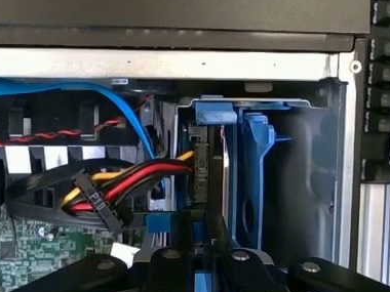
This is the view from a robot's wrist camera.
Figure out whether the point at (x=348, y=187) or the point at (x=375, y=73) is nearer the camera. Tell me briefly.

The nearer one is the point at (x=348, y=187).

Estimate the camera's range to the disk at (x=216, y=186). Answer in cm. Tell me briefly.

It's roughly 17.8 cm from the lens.

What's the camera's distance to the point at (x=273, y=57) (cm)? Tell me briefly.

It's roughly 15.6 cm from the lens.

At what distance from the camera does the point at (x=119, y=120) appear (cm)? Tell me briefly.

21.3 cm from the camera.

